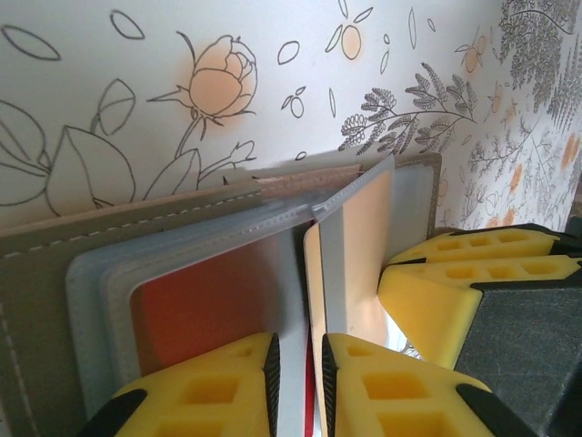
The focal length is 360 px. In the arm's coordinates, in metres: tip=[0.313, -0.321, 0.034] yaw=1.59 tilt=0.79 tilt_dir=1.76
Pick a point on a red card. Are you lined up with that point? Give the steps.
Red card: pixel (209, 305)
Going straight down, the gripper lands at: (278, 334)
Offset right in the picture ≈ -0.021 m
Offset up in the picture ≈ 0.019 m
Picture right, in the arm's axes = (cos(yaw), sin(yaw)) = (cos(1.59), sin(1.59)) = (-0.019, 1.000)
Picture up, in the arm's axes = (-sin(yaw), cos(yaw)) = (-1.000, -0.019)
Move = offset right × picture right + offset up × picture up = -0.021 × (-0.019, 1.000) + 0.019 × (-1.000, -0.019) = (-0.019, -0.021) m
Target = tip + move = (0.313, -0.321) + (-0.019, -0.021) = (0.294, -0.342) m
Distance to move = √((-0.019)² + (-0.021)²) = 0.028 m
Lined up (within 0.02 m)? 0.028 ≥ 0.02, so no
